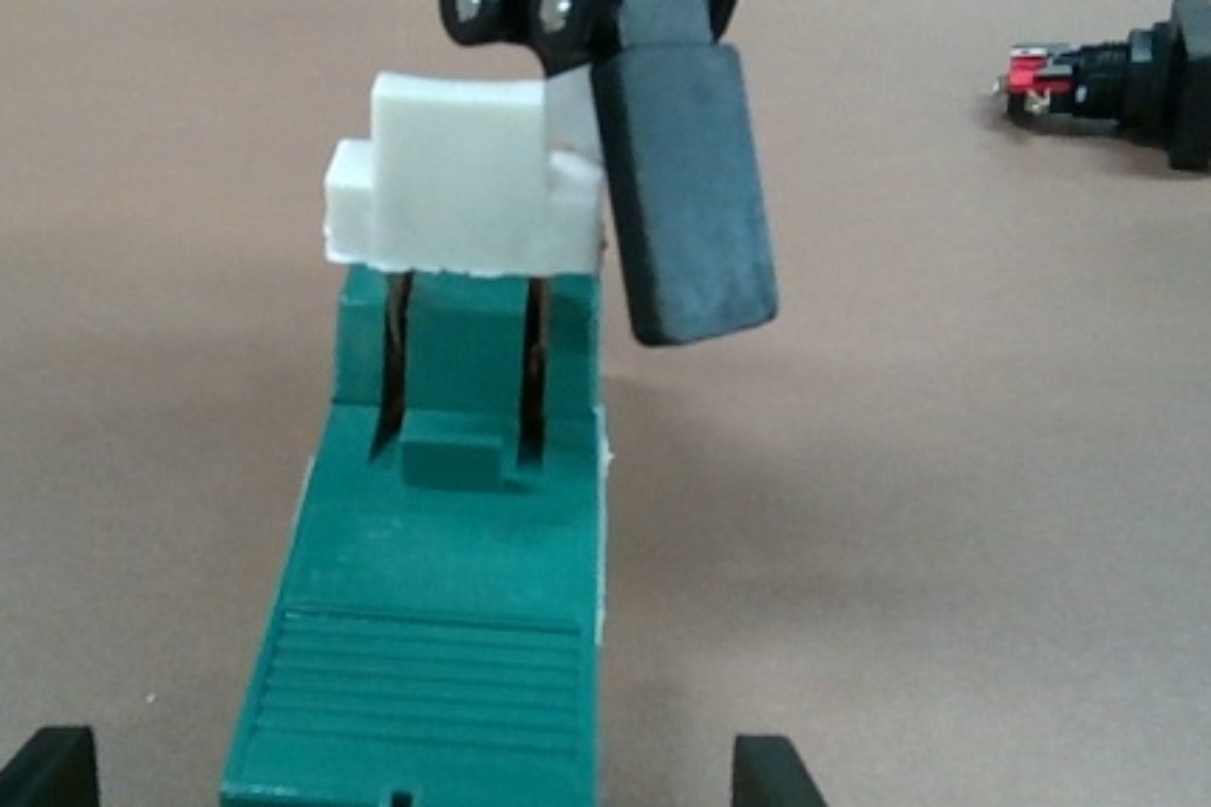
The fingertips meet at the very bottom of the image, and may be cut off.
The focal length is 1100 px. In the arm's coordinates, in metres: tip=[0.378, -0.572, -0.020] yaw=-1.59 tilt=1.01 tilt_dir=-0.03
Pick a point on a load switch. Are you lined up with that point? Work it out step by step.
Load switch: pixel (431, 630)
Going straight down, the gripper lands at: (412, 800)
Gap right in the picture ≈ 0.004 m
Gap up in the picture ≈ 0.001 m
Picture right, in the arm's axes = (cos(yaw), sin(yaw)) = (cos(-1.59), sin(-1.59)) = (-0.019, -1.000)
Picture up, in the arm's axes = (-sin(yaw), cos(yaw)) = (1.000, -0.019)
Move = gap right * picture right + gap up * picture up = 0.004 * (-0.019, -1.000) + 0.001 * (1.000, -0.019) = (0.001, -0.004) m
Goal = tip + move = (0.378, -0.572) + (0.001, -0.004) = (0.379, -0.576) m
Length of the move = sqrt(0.001^2 + (-0.004)^2) = 0.004 m
Lined up (within 0.02 m)? 0.004 < 0.02, so yes
